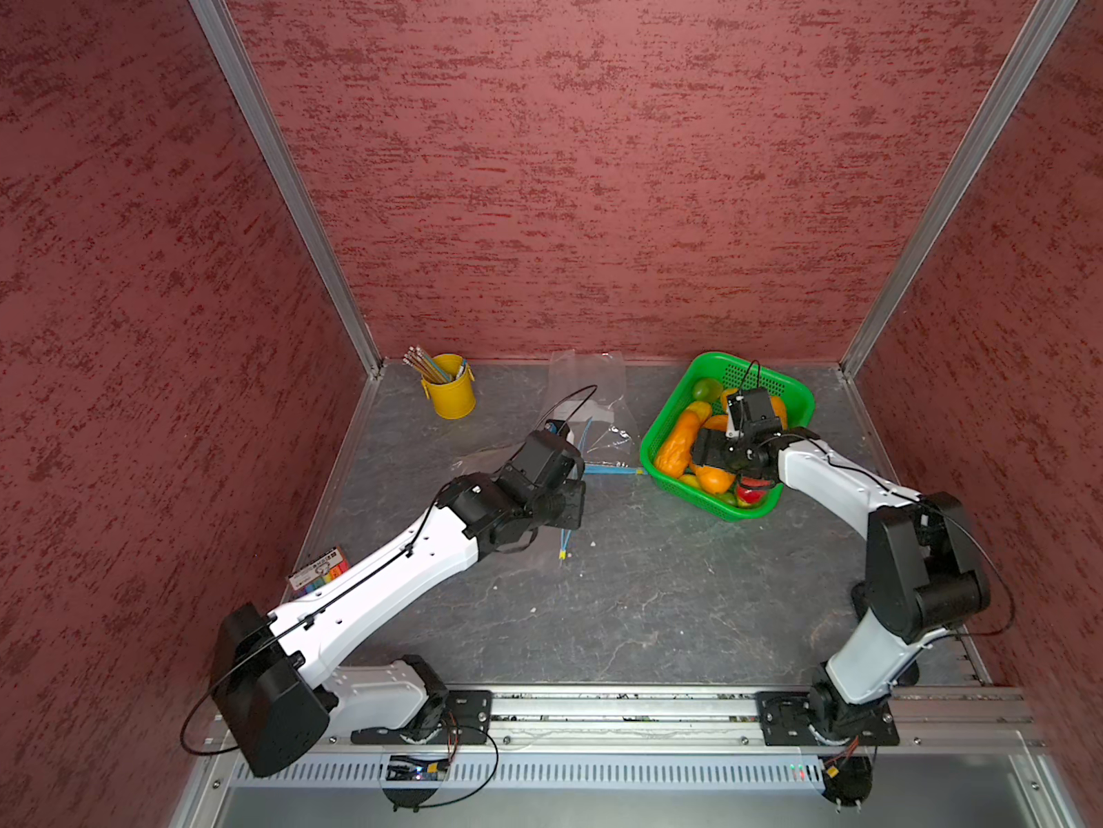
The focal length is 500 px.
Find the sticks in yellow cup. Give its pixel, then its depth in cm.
(414, 356), 99.8 cm
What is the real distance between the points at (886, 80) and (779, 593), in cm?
86.0
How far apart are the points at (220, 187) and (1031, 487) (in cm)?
131.8
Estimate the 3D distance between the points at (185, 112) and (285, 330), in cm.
35.0
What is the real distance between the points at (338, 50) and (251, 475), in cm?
68.5
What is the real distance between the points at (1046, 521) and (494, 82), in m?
1.066
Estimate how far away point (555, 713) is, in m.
0.769
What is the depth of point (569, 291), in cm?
109.9
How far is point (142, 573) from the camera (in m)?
0.625
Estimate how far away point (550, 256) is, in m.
1.028
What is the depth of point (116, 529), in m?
0.591
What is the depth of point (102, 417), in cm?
57.5
